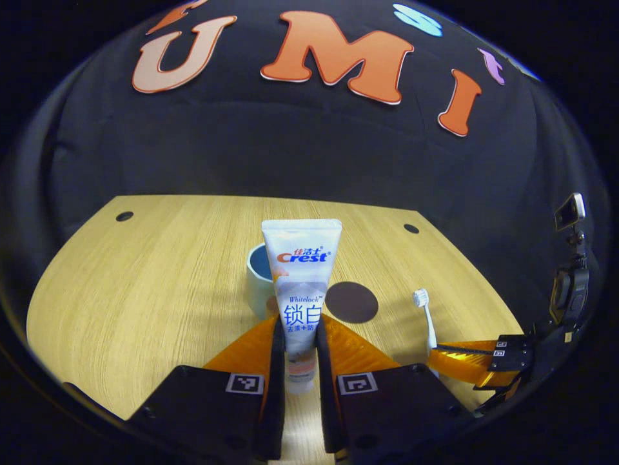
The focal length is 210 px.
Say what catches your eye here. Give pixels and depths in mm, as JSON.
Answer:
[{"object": "white toothpaste tube", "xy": [301, 290], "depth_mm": 103}]

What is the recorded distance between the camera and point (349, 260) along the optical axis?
41.8 cm

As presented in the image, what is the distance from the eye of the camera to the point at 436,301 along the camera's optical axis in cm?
35.0

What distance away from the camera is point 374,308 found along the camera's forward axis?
32.1cm

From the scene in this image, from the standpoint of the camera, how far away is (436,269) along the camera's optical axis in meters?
0.44

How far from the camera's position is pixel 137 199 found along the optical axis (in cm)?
47.5

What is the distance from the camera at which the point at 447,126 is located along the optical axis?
0.50m

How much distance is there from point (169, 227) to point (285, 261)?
0.45 metres

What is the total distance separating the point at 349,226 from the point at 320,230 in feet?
1.56

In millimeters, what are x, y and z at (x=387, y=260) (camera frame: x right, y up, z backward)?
(176, -71, -440)

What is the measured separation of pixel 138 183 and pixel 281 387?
706 mm

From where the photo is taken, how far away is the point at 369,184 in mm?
623

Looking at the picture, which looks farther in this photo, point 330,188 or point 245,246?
point 330,188

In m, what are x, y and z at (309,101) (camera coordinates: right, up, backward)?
(0.004, 0.371, -0.417)

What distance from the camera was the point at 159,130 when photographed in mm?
377

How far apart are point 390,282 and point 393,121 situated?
49.4 cm

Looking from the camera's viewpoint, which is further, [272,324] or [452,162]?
[452,162]
